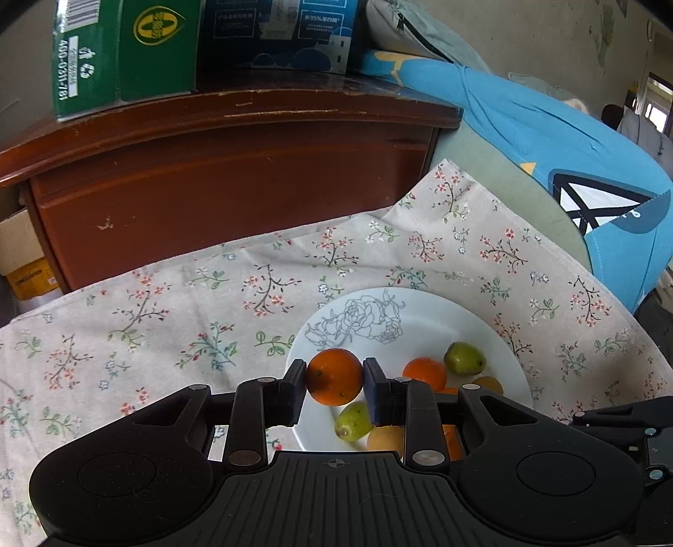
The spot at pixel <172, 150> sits 8.2 inches from the camera.
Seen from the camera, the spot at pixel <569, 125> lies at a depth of 8.6 inches.
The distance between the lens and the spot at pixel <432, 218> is 15.0 inches.
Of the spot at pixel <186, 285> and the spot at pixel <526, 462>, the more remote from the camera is the spot at pixel <186, 285>.
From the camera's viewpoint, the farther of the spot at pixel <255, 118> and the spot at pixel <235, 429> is the spot at pixel <255, 118>.
